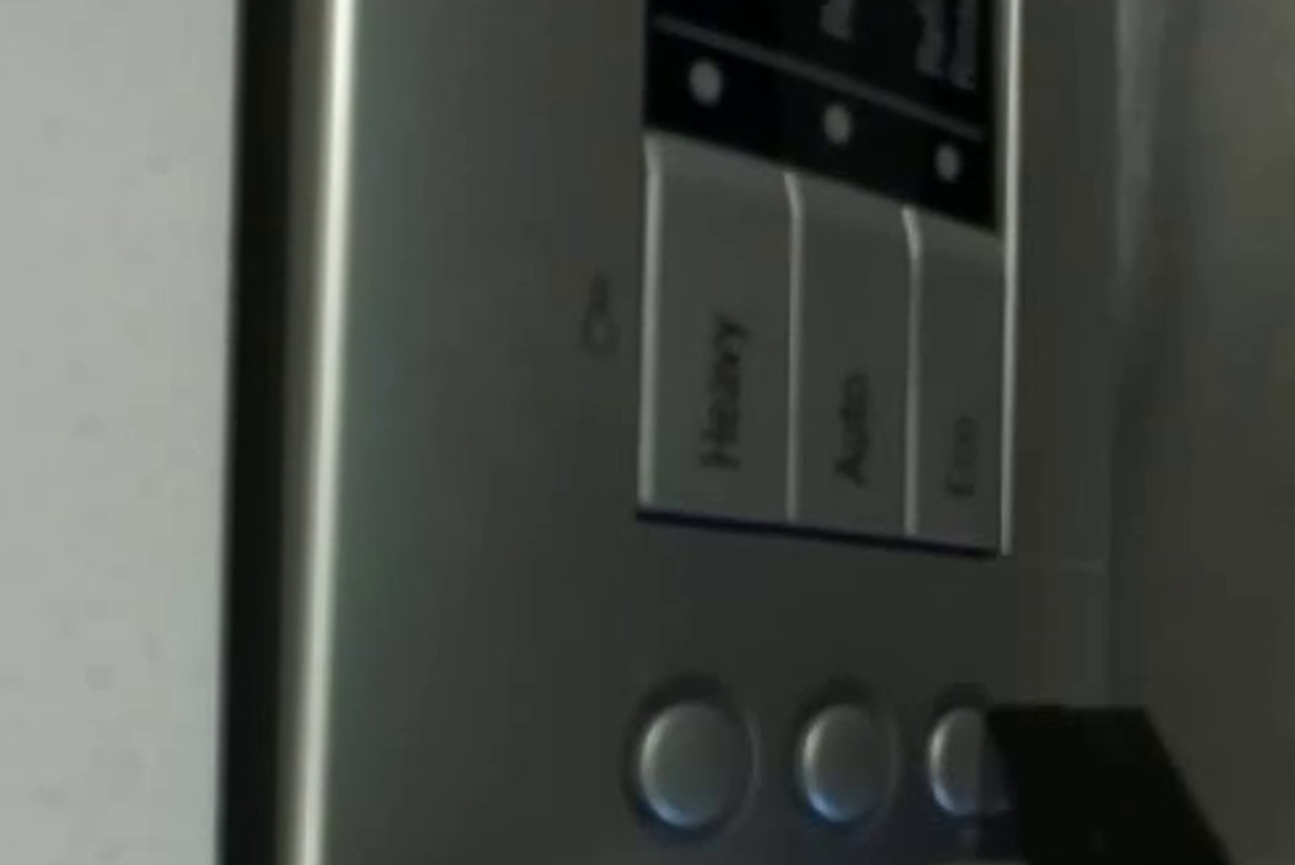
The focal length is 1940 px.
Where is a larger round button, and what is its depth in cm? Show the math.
Position in the image: (691, 752)
Endpoints: (691, 697), (691, 834)
Apparent span = 834 - 697 = 137 px
Real span ~ 1.0 cm
Distance = focal length * real span / apparent span = 1940 * 1.0 / 137 = 14.2 cm
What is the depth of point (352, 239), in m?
0.13
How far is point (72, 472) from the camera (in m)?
0.11
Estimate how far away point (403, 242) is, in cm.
13.0
